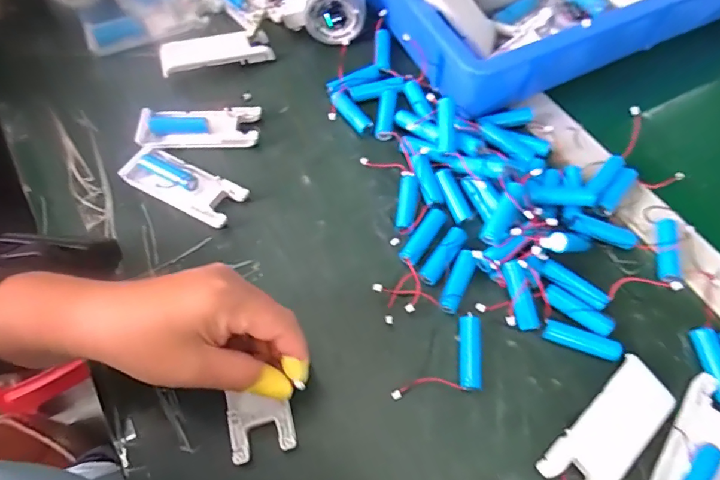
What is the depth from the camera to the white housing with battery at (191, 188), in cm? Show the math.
Edge pixels: (119, 169), (227, 223)
Actual size across the line of sight: about 10.1 cm
Size in the image = sqrt((227 - 119)^2 + (223 - 169)^2) = 121 px
Focal length: about 460 px
Depth = focal length * actual size / size in the image = 460 * 10.1 / 121 = 38.4 cm
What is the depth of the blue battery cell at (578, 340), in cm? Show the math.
Edge pixels: (543, 328), (623, 354)
Actual size across the line of sight: about 6.1 cm
Size in the image = sqrt((623 - 543)^2 + (354 - 328)^2) = 84 px
Depth = focal length * actual size / size in the image = 460 * 6.1 / 84 = 33.4 cm
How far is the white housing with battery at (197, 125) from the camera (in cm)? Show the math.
Edge pixels: (136, 131), (258, 130)
Actual size across the line of sight: about 11.0 cm
Size in the image = sqrt((258 - 136)^2 + (131 - 130)^2) = 122 px
Depth = focal length * actual size / size in the image = 460 * 11.0 / 122 = 41.5 cm
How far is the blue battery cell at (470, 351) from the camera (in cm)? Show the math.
Edge pixels: (470, 313), (470, 390)
Actual size across the line of sight: about 5.4 cm
Size in the image = 390 - 313 = 77 px
Depth = focal length * actual size / size in the image = 460 * 5.4 / 77 = 32.3 cm
